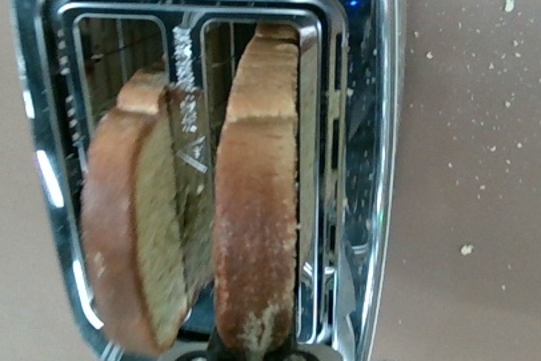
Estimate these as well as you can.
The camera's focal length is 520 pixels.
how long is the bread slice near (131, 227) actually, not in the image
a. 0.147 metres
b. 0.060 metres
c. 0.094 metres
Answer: c
